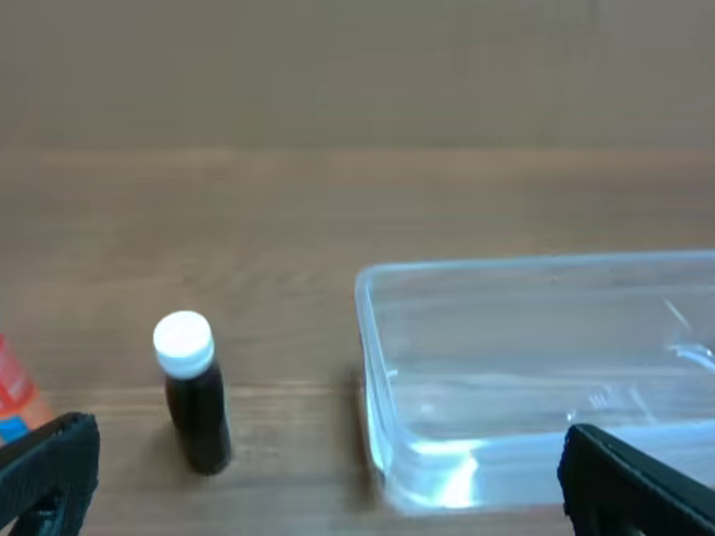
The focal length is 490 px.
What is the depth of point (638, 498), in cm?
7.2
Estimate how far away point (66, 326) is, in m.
0.40
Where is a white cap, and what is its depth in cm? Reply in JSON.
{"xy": [182, 332], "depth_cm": 26.1}
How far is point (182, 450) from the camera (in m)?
0.30
